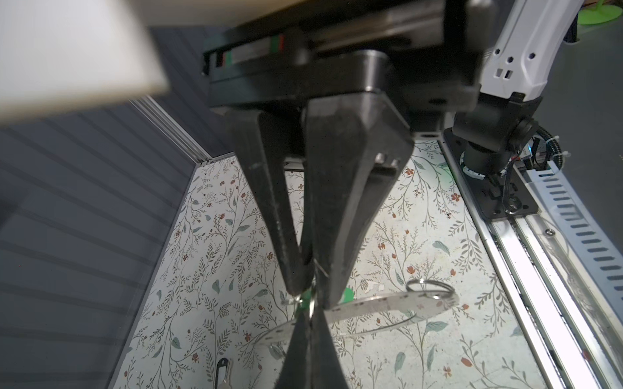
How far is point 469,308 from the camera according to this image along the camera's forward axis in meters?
0.305

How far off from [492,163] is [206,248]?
1.965 feet

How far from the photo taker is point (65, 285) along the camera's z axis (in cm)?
43.5

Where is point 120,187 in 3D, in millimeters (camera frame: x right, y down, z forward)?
(-486, -17, 560)

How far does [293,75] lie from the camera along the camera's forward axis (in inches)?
2.65

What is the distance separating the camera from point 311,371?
64 mm

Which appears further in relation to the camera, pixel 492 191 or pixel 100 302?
pixel 100 302

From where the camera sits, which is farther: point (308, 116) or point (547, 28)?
point (547, 28)

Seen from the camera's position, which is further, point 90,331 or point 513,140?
point 90,331

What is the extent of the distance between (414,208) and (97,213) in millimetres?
685

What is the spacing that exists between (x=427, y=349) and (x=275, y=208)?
12.84 inches

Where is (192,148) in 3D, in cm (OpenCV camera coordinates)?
(-41.9, -15.1, 77.5)

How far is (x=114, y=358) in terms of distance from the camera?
19.08 inches

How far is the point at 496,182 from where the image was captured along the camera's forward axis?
0.362m

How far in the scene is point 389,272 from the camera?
1.195ft

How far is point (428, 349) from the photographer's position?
298mm

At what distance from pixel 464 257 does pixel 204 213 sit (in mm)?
599
